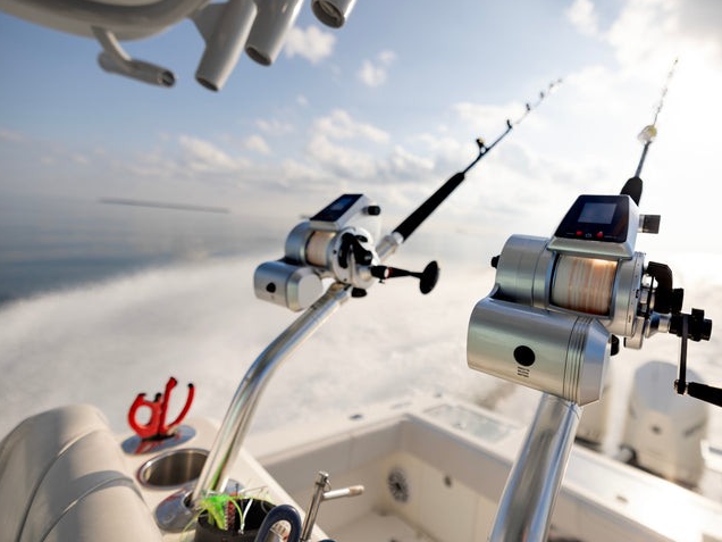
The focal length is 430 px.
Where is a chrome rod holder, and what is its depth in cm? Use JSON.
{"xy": [257, 388], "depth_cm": 52.9}
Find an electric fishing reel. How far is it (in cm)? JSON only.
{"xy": [602, 309], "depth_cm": 34.9}
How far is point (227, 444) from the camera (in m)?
0.526
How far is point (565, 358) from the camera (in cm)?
32.2
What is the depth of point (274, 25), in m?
0.605
